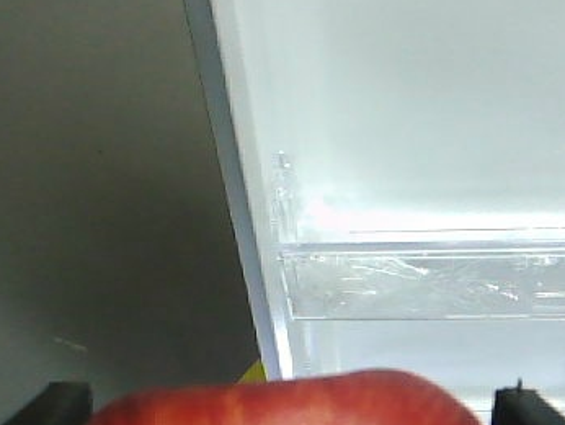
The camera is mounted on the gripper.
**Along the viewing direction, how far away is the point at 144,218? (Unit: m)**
About 1.557 metres from the camera.

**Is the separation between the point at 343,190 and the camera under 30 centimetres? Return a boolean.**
false

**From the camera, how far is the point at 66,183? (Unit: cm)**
Depth: 164.2 centimetres.

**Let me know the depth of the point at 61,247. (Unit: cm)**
It's about 152.6 centimetres away.

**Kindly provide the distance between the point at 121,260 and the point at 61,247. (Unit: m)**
Roughly 0.127 metres.

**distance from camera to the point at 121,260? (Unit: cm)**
Roughly 149.0 centimetres from the viewpoint.

